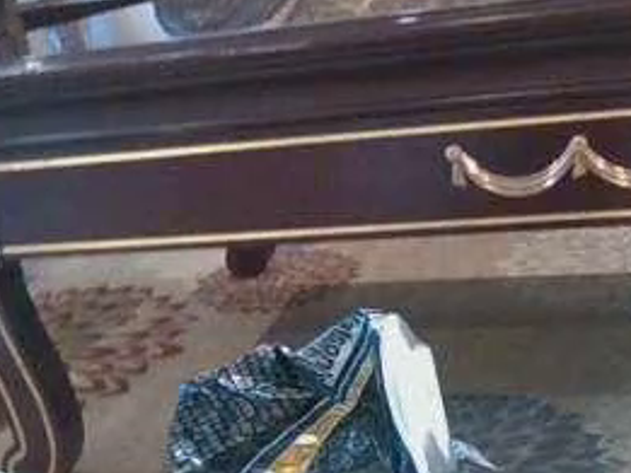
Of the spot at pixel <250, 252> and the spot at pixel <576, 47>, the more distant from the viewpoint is the spot at pixel <250, 252>.
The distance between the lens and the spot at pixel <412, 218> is 0.90 m.
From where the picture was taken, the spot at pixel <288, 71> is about 0.87 m away.
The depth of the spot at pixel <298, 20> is 0.90 m.
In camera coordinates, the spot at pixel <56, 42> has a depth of 1.05 m.
